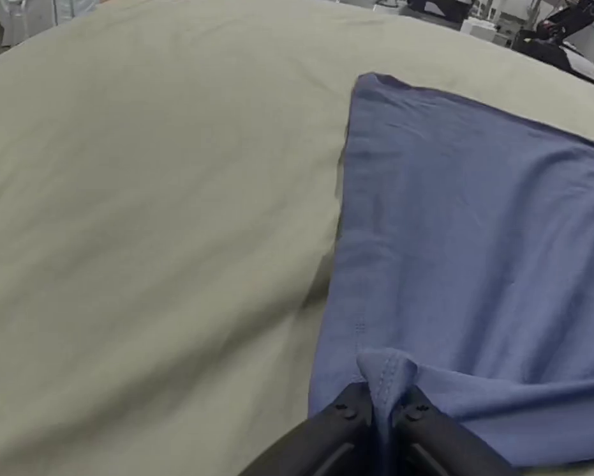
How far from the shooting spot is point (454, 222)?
23.6cm

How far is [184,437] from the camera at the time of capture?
15.0 cm

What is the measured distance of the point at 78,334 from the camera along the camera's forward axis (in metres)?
0.176

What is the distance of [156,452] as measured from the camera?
0.144 metres

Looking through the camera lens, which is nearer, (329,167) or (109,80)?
(329,167)

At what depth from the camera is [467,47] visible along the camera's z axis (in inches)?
27.48

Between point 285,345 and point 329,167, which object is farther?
point 329,167

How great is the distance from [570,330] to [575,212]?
142mm

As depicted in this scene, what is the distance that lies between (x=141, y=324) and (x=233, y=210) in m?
0.098

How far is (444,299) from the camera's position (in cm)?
19.1

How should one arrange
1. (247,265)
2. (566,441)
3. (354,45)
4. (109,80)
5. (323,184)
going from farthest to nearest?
(354,45) → (109,80) → (323,184) → (247,265) → (566,441)

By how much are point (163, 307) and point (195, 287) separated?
0.071 feet

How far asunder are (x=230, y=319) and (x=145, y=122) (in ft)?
0.745

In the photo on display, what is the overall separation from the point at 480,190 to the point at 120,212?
0.899 ft

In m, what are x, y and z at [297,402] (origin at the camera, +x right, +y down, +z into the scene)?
(-0.003, 0.079, 0.165)

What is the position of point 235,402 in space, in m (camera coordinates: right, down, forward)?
(-0.033, 0.078, 0.163)

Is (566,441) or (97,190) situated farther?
(97,190)

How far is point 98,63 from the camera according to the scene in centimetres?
43.1

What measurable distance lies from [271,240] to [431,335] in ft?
0.371

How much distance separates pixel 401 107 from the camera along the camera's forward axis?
1.219ft

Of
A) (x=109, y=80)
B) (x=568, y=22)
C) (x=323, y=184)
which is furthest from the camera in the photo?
(x=568, y=22)

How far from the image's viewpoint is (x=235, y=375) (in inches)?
6.79

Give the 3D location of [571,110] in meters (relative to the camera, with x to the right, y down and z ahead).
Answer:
(0.512, -0.252, 0.524)
